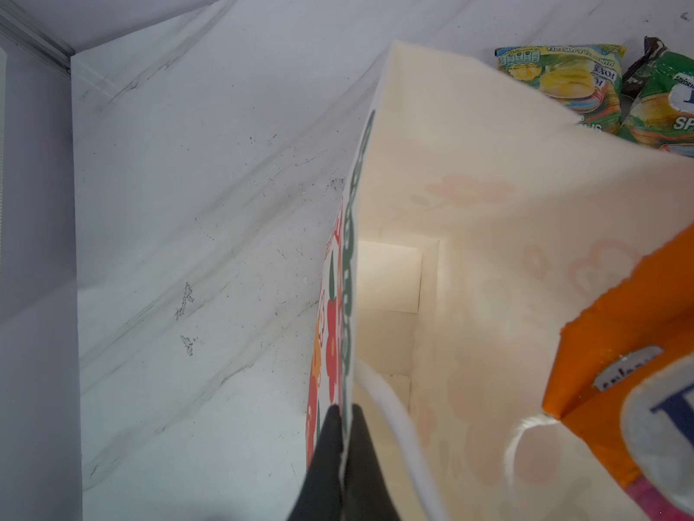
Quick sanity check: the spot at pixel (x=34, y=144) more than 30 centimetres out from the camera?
yes

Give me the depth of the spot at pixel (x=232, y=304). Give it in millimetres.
The spot at pixel (x=232, y=304) sits about 383 millimetres away.

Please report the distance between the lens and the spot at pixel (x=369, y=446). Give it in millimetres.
About 76 millimetres.

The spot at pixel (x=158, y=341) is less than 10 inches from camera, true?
no

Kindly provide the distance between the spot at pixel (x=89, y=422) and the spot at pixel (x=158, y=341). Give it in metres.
Somewhere around 0.145 metres.

